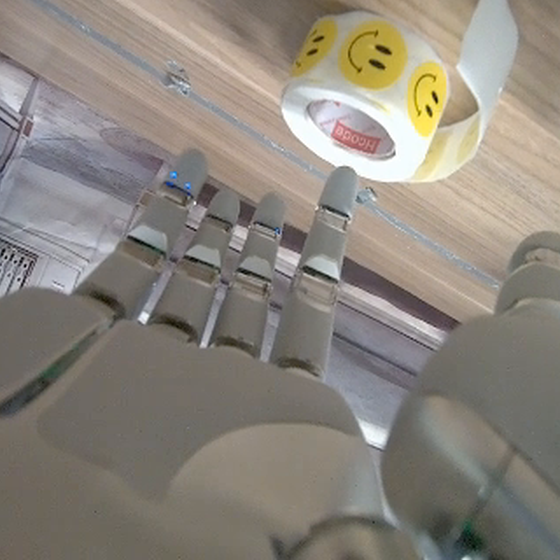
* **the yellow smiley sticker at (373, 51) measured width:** 2.3 cm
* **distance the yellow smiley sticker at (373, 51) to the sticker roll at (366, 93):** 1.5 cm
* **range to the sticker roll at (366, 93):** 13.8 cm
